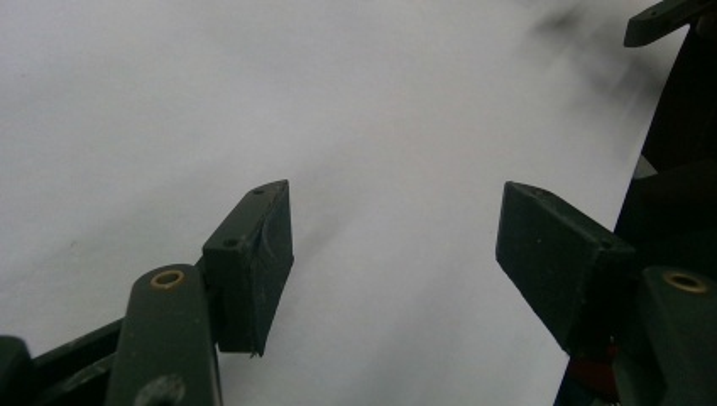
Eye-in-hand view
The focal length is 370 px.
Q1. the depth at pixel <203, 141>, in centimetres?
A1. 15.0 cm.

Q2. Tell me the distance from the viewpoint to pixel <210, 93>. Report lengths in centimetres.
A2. 15.9 cm.

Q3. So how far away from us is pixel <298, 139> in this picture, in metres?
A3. 0.168 m.

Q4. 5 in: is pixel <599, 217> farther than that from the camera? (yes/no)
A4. Yes.

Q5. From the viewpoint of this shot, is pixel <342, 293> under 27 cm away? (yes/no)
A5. Yes.

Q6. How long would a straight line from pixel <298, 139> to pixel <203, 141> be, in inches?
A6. 1.6 in.

